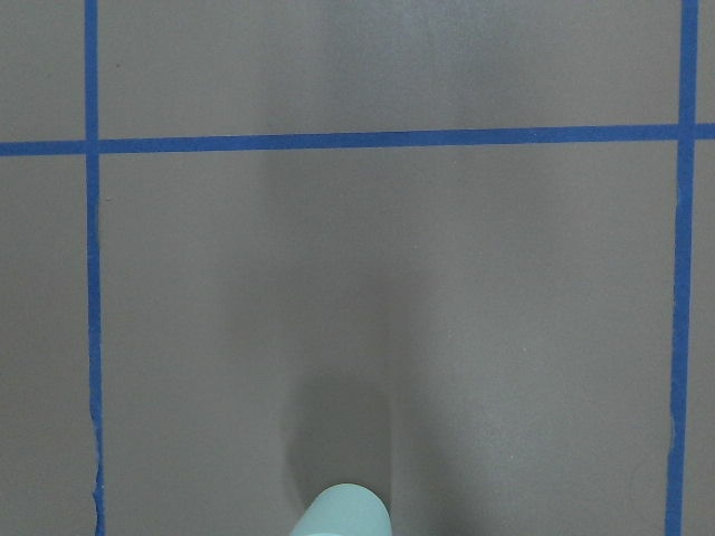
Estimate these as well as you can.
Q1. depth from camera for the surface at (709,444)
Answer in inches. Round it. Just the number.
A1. 13

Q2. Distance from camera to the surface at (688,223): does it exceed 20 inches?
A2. no

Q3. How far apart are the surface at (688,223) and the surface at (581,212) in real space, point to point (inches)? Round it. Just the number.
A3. 3

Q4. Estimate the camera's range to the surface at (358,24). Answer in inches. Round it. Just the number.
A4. 14

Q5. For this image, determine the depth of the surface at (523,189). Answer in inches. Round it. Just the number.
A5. 13

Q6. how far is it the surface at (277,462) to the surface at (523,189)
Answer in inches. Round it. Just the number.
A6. 10

